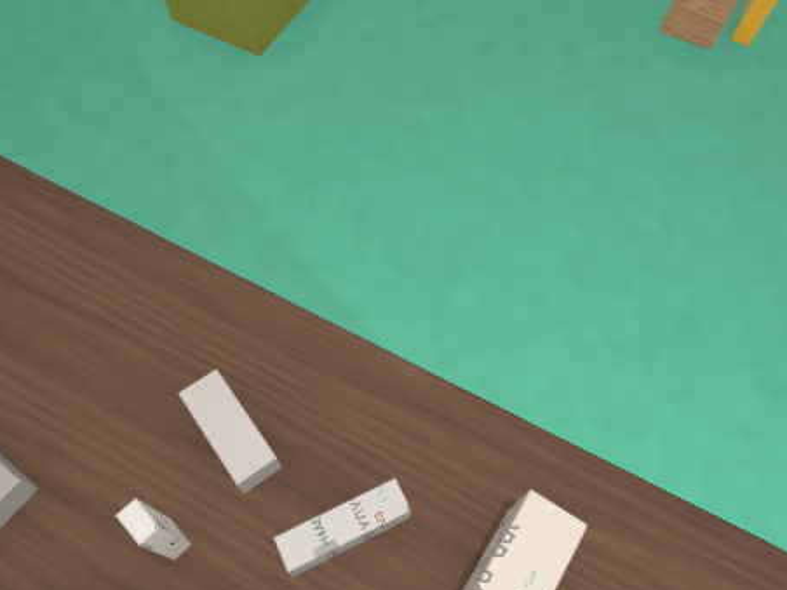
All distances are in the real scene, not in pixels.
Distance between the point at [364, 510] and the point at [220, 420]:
9.6 centimeters
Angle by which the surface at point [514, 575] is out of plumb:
90°
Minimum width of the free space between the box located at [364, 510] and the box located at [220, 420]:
3.5 centimeters
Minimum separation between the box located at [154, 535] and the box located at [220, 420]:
3.8 centimeters
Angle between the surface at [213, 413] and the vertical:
90°
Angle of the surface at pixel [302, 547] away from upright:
90°
